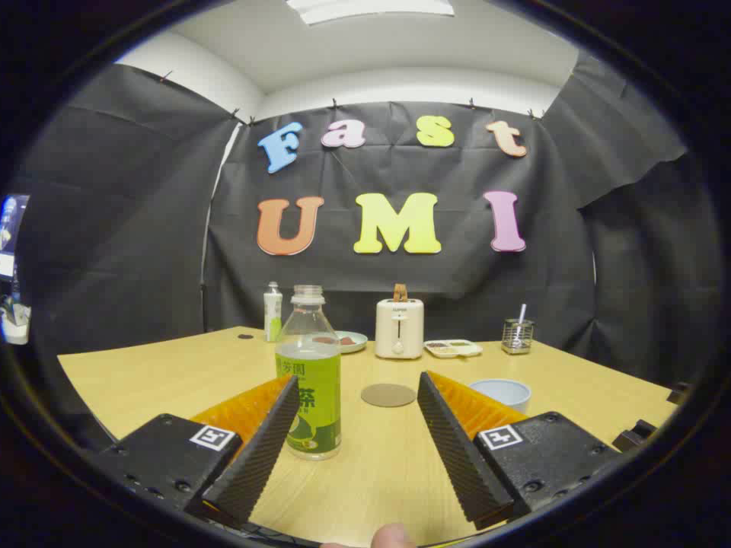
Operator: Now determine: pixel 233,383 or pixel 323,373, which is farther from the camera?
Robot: pixel 233,383
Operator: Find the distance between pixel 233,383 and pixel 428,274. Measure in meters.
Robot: 0.752 m
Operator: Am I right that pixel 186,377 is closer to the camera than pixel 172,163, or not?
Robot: yep
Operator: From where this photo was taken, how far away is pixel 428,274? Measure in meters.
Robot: 0.892 m
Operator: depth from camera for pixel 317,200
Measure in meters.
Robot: 0.968 m
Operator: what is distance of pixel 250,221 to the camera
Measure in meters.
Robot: 0.984 m
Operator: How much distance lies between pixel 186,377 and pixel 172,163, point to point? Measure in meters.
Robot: 1.015 m
